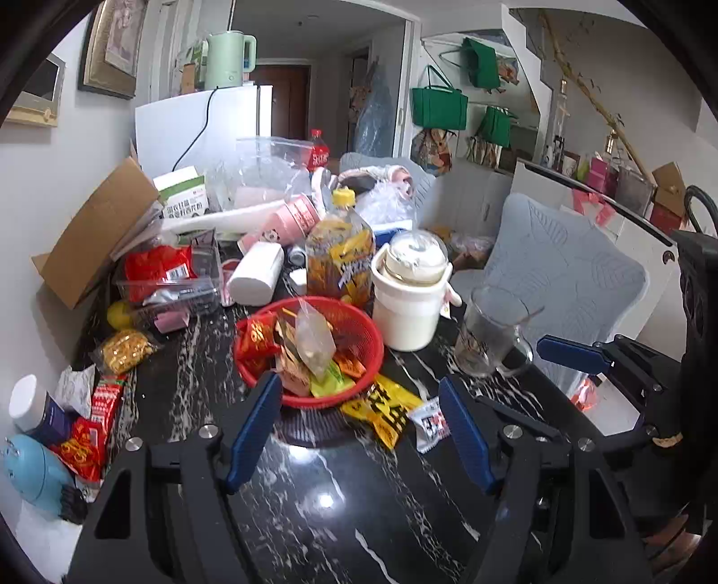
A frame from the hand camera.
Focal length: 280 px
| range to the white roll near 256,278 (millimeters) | 427 |
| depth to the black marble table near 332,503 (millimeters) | 221 |
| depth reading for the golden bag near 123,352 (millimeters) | 302 |
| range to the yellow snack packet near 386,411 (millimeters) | 285 |
